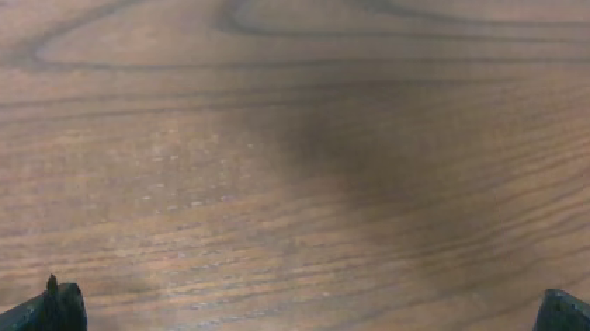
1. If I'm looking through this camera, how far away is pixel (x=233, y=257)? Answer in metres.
0.267 m from the camera.
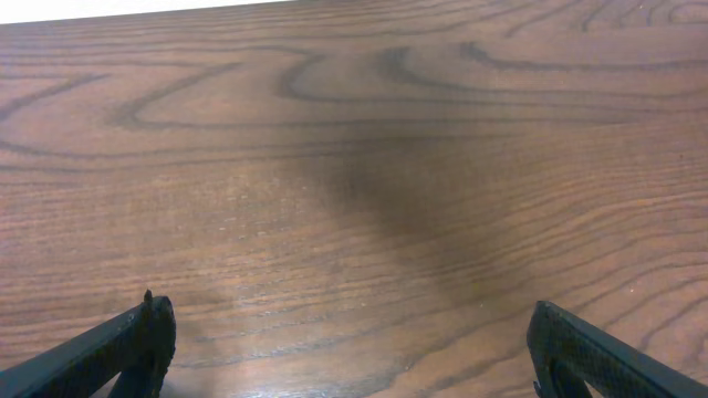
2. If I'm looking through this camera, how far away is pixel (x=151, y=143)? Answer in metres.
0.292 m from the camera.
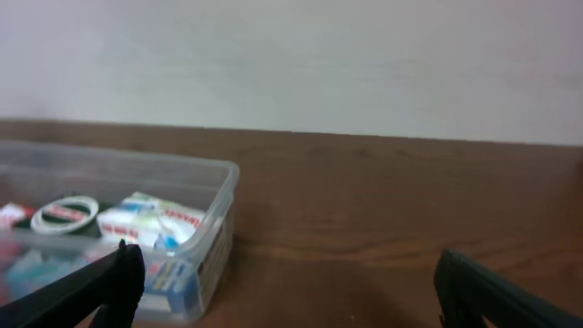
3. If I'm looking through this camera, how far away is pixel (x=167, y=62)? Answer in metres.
0.583 m from the camera.
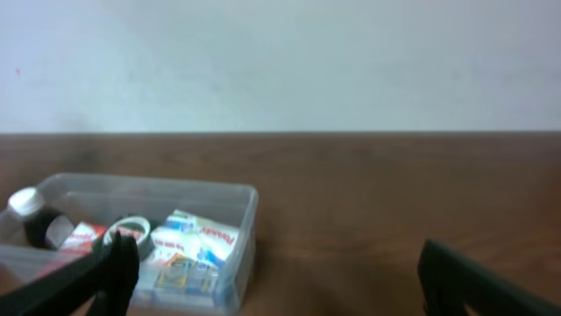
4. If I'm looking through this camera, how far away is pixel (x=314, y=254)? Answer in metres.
0.390 m from the camera.
